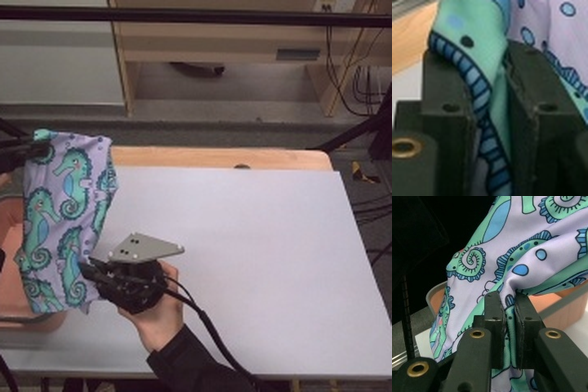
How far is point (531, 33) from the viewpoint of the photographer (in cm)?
14.6

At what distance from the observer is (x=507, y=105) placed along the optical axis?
96 mm

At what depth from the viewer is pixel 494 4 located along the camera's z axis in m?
0.120

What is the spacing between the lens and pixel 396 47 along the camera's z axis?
0.544m

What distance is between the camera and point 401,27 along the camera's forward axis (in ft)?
1.857

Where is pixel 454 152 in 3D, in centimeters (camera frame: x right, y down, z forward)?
(-0.7, 1.0, 8.1)

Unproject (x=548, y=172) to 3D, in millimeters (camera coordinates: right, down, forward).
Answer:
(10, 13, 83)

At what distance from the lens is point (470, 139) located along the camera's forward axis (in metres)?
0.082

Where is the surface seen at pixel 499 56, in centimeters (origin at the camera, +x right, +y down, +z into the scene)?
(0.2, -1.0, 10.4)

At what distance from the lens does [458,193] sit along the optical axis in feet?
0.273

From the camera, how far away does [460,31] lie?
104 mm

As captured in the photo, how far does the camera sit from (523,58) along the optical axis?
0.342 ft
